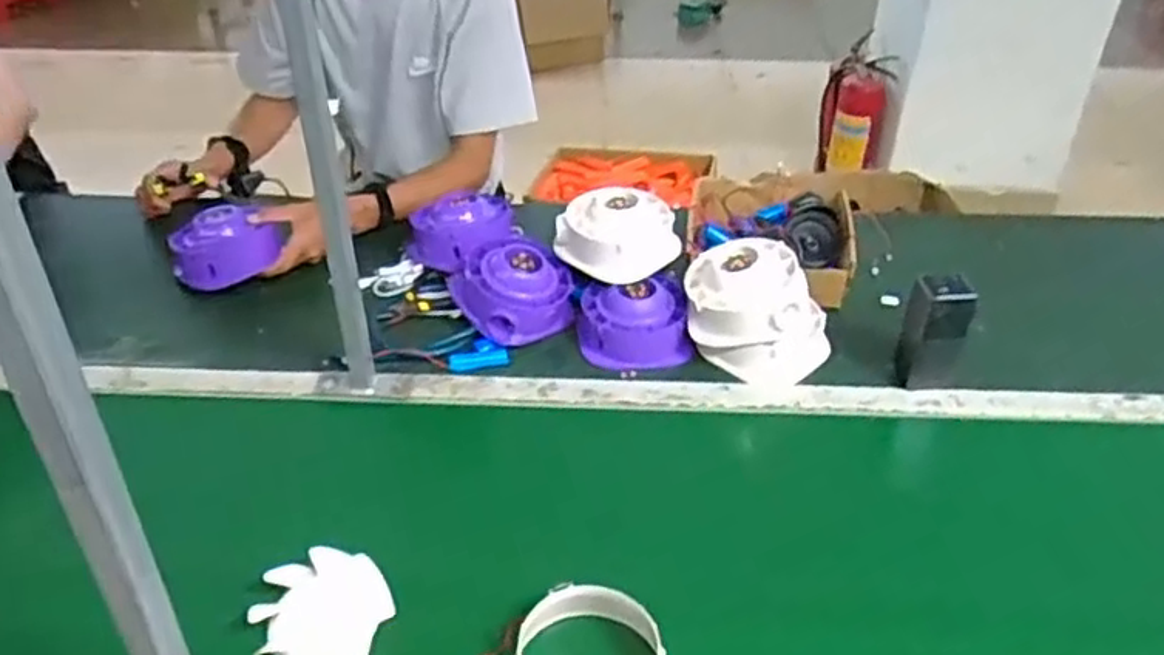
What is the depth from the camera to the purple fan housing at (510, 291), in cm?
109.7
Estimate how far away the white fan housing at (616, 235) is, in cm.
111.7
